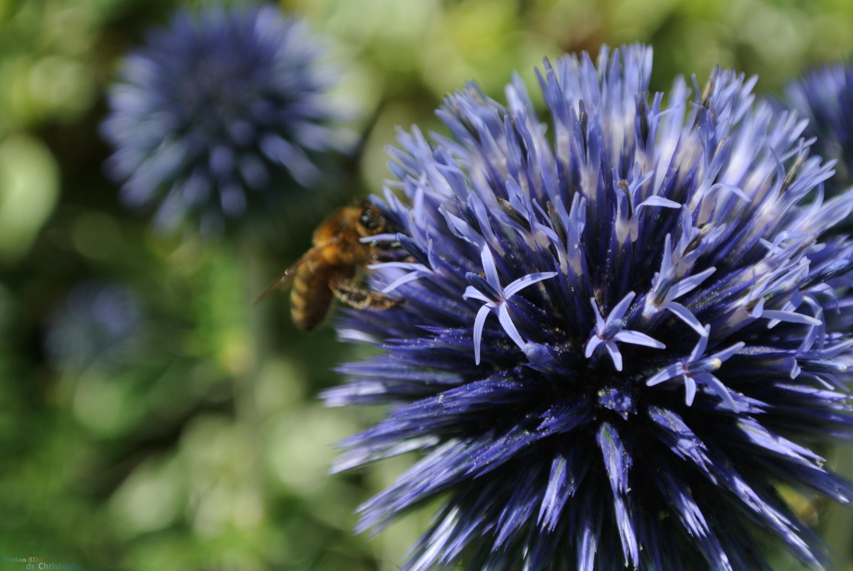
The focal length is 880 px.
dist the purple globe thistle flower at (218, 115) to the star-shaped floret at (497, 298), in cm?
7.2 cm

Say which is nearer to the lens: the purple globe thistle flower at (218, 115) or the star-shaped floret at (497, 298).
the star-shaped floret

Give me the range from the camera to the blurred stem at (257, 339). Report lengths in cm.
15.4 cm

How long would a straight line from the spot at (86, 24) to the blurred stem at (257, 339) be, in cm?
7.6 cm

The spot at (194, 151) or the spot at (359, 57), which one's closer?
the spot at (194, 151)

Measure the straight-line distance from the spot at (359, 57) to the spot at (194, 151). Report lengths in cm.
4.9 cm

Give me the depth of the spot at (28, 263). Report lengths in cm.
19.2 cm

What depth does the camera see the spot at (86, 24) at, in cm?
17.6 cm

